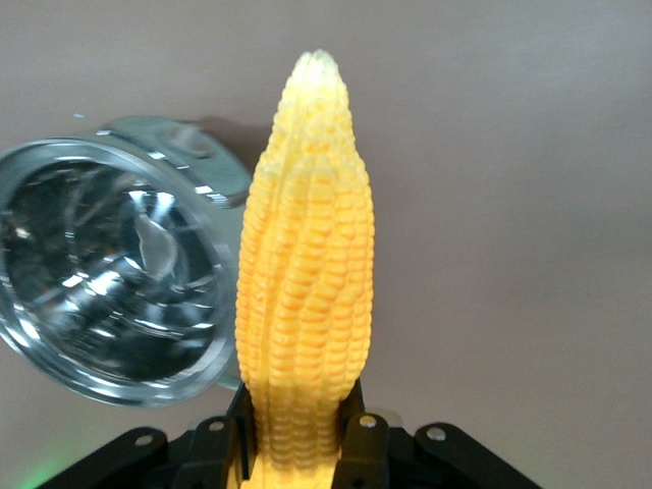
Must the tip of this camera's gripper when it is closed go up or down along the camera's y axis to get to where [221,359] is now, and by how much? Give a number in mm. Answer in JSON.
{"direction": "down", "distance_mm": 35}

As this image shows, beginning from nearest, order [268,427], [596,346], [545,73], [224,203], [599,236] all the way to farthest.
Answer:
[268,427] < [224,203] < [545,73] < [599,236] < [596,346]

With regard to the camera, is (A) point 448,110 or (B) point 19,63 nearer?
(A) point 448,110

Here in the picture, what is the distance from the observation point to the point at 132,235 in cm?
36.2

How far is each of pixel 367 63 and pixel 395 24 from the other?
38 millimetres

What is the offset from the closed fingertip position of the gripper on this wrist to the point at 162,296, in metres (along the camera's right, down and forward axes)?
(-0.149, -0.011, 0.213)

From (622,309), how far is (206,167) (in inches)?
16.28

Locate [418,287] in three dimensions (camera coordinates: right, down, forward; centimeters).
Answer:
(9.4, 4.4, 41.6)

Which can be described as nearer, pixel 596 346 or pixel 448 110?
pixel 448 110

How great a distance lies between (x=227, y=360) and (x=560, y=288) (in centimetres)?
32.6

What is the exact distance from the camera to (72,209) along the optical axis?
1.105 feet

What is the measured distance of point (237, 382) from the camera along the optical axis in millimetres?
357

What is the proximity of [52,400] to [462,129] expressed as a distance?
627 millimetres

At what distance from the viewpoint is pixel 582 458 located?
1.481ft

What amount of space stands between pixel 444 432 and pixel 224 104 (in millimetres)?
362

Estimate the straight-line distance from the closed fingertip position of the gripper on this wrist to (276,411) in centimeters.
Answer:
4.0

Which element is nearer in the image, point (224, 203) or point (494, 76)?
point (224, 203)

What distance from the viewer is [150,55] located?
14.96 inches

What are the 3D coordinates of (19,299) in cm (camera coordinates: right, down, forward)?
(-27.1, 4.6, 34.3)

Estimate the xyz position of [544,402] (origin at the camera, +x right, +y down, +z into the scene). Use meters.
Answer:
(0.241, 0.175, 0.436)

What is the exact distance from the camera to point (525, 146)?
35.1 cm

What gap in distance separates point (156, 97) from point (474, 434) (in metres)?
0.511

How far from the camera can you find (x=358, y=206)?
0.111m

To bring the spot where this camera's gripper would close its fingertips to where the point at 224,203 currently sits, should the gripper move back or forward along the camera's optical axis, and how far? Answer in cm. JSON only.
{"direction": "forward", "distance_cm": 14.3}

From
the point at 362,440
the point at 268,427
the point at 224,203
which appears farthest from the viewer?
the point at 224,203

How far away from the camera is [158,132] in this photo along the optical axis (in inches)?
12.04

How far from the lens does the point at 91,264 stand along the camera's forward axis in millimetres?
369
